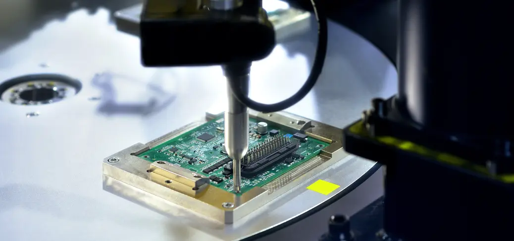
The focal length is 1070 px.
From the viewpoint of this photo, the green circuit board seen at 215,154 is 29 inches away.
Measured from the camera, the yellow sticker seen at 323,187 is 28 inches away.
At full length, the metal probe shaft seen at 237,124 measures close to 3 inches.
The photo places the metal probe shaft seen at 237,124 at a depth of 25 inches.
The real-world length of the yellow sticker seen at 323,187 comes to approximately 1 inch.
